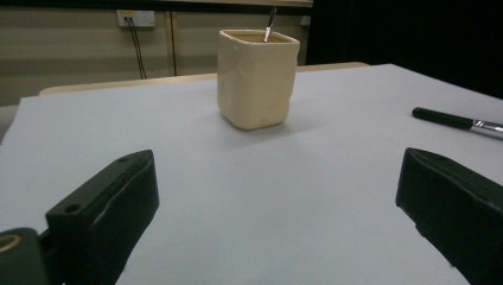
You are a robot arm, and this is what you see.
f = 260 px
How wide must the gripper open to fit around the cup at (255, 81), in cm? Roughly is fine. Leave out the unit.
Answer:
10
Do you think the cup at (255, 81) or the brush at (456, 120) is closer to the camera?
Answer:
cup
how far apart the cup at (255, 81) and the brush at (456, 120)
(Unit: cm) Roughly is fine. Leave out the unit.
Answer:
32
